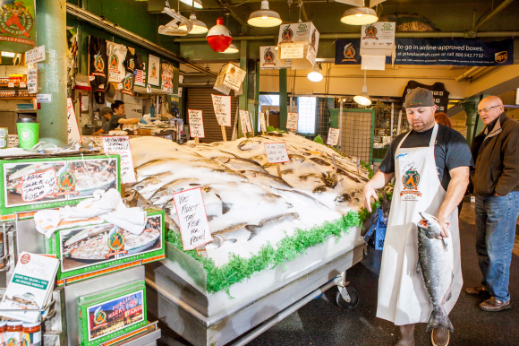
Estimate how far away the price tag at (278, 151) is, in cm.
312.5
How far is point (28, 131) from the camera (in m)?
1.802
